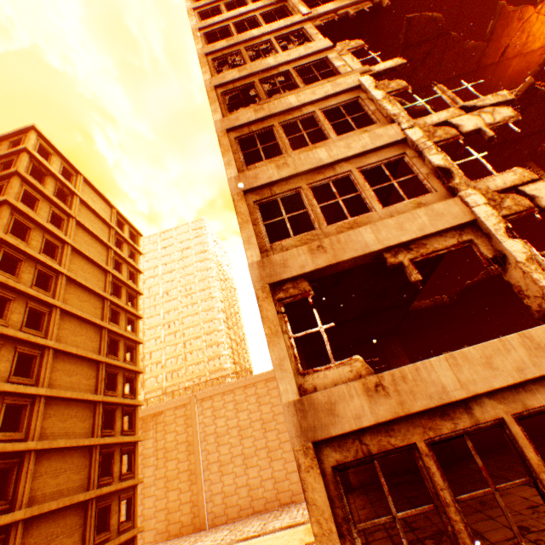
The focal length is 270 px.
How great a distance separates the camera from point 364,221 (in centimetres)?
638

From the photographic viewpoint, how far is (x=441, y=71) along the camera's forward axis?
15594mm

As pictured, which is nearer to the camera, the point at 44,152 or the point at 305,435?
the point at 305,435

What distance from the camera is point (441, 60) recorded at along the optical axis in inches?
596

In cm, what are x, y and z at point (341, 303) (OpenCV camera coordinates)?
(219, 99, 870)

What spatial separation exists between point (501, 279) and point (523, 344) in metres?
8.32

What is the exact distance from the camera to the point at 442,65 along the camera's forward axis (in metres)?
15.4

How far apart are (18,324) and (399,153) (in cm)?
2249

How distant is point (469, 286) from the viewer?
1102 cm

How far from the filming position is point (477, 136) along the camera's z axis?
12.5 metres

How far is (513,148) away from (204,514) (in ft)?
178

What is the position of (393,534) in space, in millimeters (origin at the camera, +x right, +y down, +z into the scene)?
(2919, 6299, 6555)

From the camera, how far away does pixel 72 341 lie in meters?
20.6

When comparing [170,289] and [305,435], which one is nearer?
[305,435]

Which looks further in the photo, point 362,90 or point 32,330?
point 32,330

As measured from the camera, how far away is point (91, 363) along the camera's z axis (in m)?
21.7

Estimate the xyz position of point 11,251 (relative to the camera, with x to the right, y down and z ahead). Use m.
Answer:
(-17.17, -1.37, 17.92)

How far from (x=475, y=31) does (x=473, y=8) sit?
4.60 ft

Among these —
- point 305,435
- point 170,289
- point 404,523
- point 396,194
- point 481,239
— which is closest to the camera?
point 305,435

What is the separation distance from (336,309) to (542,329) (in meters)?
5.11

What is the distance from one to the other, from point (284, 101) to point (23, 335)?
65.1ft

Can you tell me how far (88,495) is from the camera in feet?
57.9

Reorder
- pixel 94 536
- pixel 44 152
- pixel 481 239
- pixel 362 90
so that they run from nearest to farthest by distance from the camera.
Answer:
pixel 481 239 → pixel 362 90 → pixel 94 536 → pixel 44 152
